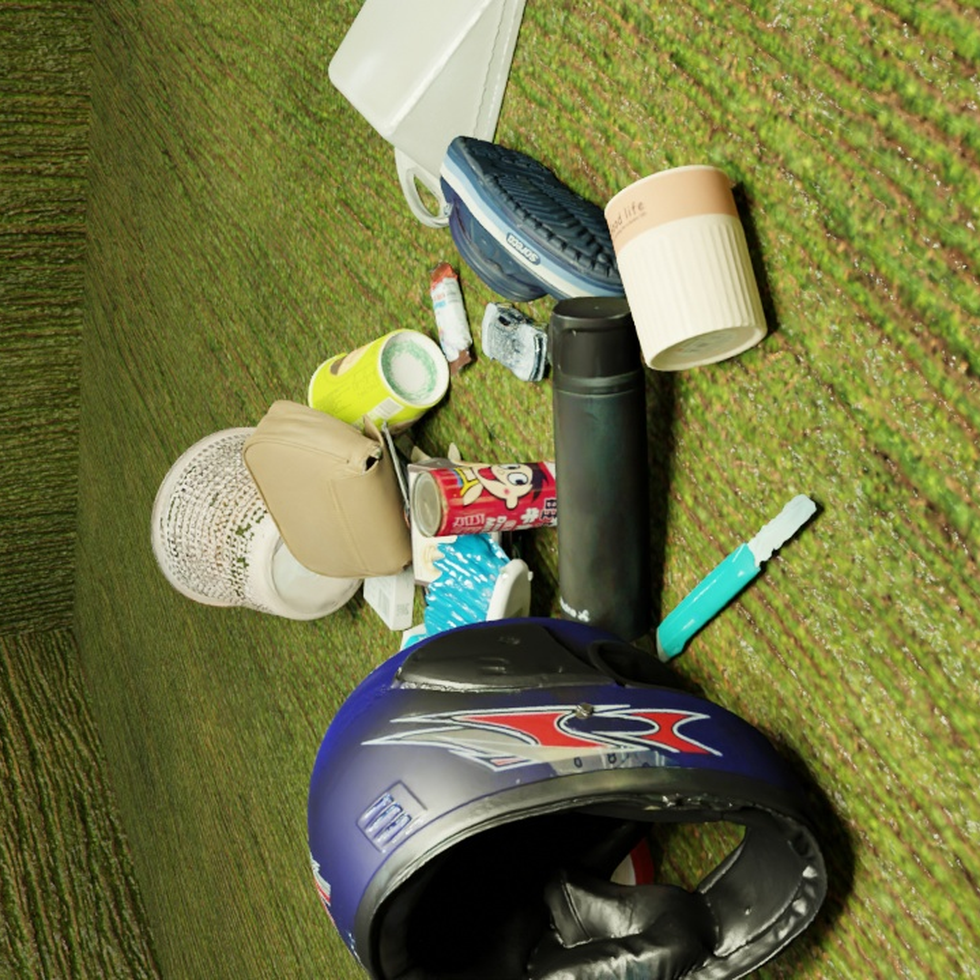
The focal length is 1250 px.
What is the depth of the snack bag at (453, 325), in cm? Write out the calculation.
Edge pixels: (439, 264), (461, 370)
Real size ~ 10.2 cm
Apparent size = sqrt((461 - 439)**2 + (370 - 264)**2) = 108 px
Distance from the camera = focal length * real size / apparent size = 1250 * 10.2 / 108 = 118.1 cm
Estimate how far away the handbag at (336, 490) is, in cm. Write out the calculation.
Edge pixels: (284, 399), (370, 577)
Real size ~ 19.2 cm
Apparent size = sqrt((370 - 284)**2 + (577 - 399)**2) = 198 px
Distance from the camera = focal length * real size / apparent size = 1250 * 19.2 / 198 = 121.2 cm
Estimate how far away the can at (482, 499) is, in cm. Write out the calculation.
Edge pixels: (409, 500), (556, 498)
Real size ~ 11.7 cm
Apparent size = sqrt((556 - 409)**2 + (500 - 498)**2) = 147 px
Distance from the camera = focal length * real size / apparent size = 1250 * 11.7 / 147 = 99.5 cm
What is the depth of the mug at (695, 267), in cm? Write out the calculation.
Edge pixels: (659, 172), (708, 364)
Real size ~ 12.9 cm
Apparent size = sqrt((708 - 659)**2 + (364 - 172)**2) = 198 px
Distance from the camera = focal length * real size / apparent size = 1250 * 12.9 / 198 = 81.4 cm
